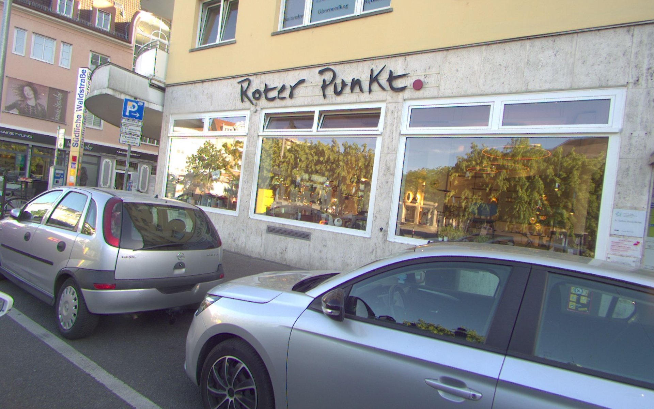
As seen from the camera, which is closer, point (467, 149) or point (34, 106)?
point (467, 149)

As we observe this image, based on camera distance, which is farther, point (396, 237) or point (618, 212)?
point (396, 237)

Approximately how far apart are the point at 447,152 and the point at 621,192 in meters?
6.67

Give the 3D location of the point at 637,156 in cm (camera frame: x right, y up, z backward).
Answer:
(427, 76, -465)

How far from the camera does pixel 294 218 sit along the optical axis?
9227 mm

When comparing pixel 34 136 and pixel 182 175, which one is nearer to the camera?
pixel 182 175

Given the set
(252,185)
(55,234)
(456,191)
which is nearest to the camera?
(55,234)

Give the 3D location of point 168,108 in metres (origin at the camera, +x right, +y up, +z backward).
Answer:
(-4.83, 3.05, -10.11)

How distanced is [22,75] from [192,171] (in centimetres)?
1916

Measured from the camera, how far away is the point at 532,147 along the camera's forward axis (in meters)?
6.14

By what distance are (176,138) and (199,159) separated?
128 centimetres

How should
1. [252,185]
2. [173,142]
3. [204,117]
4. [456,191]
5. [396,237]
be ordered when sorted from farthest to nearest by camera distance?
[456,191] → [173,142] → [204,117] → [252,185] → [396,237]

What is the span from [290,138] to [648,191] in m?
6.35

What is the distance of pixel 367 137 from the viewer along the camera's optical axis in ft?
22.2

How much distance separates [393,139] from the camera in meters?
6.44

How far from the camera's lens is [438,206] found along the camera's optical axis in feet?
36.9

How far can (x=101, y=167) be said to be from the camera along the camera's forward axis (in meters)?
23.9

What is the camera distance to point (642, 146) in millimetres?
4612

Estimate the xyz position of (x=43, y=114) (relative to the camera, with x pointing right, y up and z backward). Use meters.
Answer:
(-18.38, 6.17, -21.70)

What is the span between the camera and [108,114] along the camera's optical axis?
11.7 meters

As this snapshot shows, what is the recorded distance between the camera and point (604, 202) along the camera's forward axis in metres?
5.61

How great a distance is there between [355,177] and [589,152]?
708 cm

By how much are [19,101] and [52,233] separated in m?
25.0
